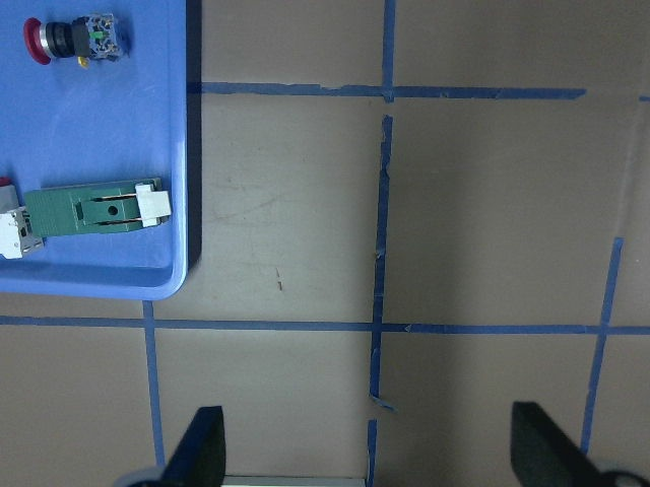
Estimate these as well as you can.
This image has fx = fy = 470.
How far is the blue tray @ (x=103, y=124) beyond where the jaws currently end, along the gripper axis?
11.9 inches.
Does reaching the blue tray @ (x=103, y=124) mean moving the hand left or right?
Left.
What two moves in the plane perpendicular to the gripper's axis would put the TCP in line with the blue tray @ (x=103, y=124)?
Left 9.0 inches / up 5.5 inches.
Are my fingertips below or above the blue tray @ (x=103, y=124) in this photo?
Below.
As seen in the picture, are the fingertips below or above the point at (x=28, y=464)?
Above.
